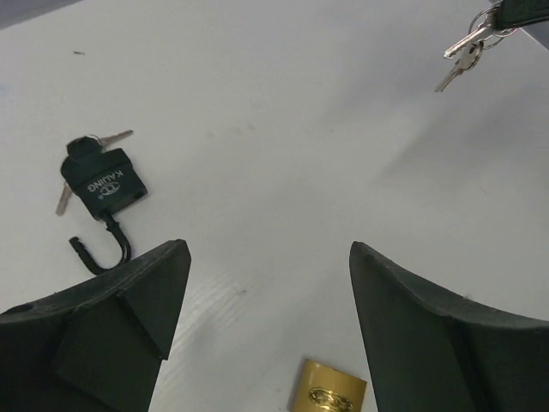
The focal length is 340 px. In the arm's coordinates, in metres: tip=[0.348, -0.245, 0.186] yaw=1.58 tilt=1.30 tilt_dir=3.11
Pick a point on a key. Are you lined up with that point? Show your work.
Key: pixel (472, 55)
Going straight down, the gripper lands at: (244, 300)
Gap right in the picture ≈ 0.121 m
Gap up in the picture ≈ 0.123 m
Picture right, in the arm's axes = (cos(yaw), sin(yaw)) = (cos(1.58), sin(1.58)) = (-0.009, 1.000)
Picture up, in the arm's axes = (-sin(yaw), cos(yaw)) = (-1.000, -0.009)
Move = gap right · picture right + gap up · picture up = 0.121 · (-0.009, 1.000) + 0.123 · (-1.000, -0.009) = (-0.124, 0.120) m
Target = tip + move = (0.348, -0.245) + (-0.124, 0.120) = (0.224, -0.125) m
Length of the move = √((-0.124)² + 0.120²) = 0.173 m
Lined up (within 0.02 m)? 0.173 ≥ 0.02, so no
